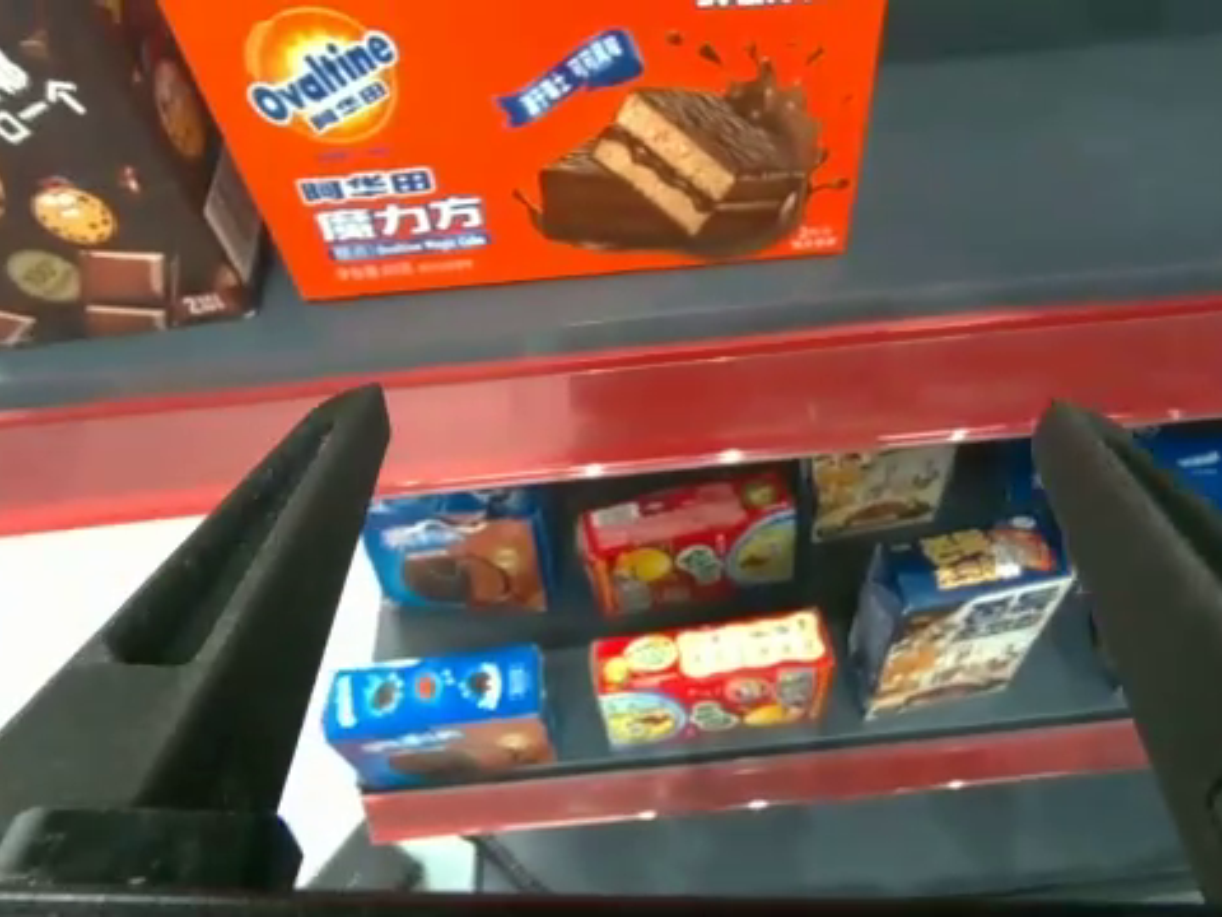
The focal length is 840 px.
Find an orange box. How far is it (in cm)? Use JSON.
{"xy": [477, 141], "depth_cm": 22.7}
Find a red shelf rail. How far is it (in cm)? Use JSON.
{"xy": [777, 396], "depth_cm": 25.7}
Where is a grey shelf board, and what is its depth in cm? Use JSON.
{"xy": [1185, 156], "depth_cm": 28.5}
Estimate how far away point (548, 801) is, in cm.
59.1
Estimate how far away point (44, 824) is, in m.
0.063
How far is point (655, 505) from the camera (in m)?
0.611
